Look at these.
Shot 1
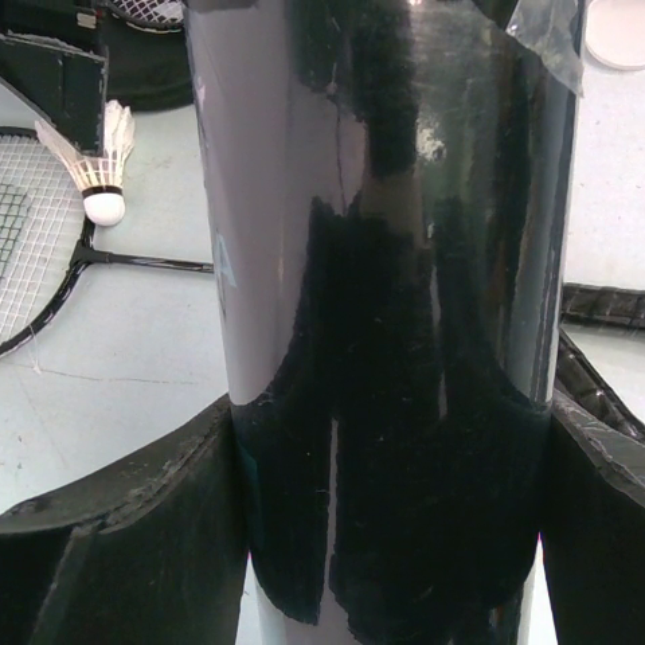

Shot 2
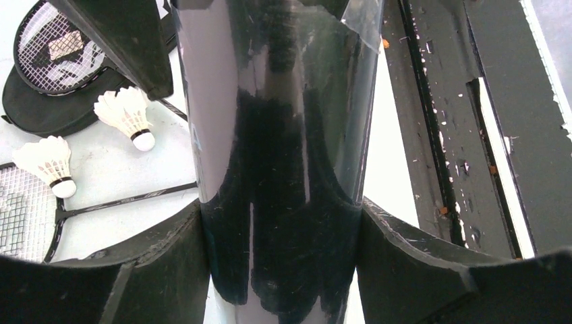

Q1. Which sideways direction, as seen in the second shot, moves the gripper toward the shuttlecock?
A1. left

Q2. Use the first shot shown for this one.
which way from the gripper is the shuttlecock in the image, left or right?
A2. left

